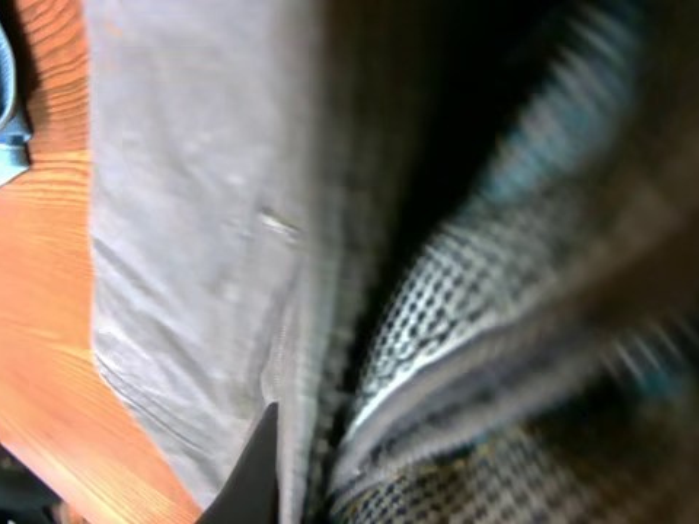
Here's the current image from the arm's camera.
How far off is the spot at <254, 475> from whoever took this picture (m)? 0.065 m
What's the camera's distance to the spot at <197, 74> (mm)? 214 mm
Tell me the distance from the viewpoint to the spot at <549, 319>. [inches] 5.8 in
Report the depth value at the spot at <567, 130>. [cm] 13.6 cm
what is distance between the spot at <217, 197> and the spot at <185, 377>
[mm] 105 mm
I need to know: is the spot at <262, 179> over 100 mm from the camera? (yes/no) yes
